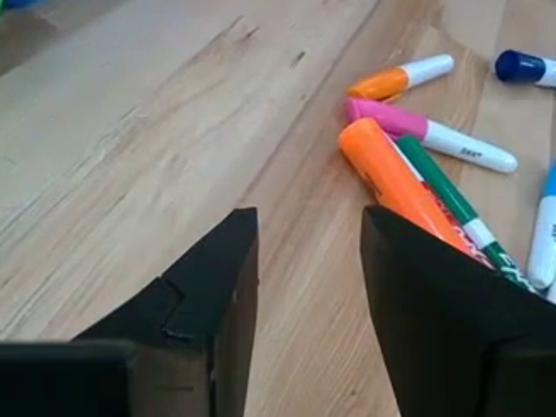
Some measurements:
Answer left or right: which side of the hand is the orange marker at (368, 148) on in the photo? right
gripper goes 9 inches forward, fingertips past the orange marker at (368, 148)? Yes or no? yes
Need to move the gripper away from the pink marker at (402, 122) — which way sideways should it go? left
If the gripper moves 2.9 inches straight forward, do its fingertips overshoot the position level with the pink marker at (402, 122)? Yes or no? no
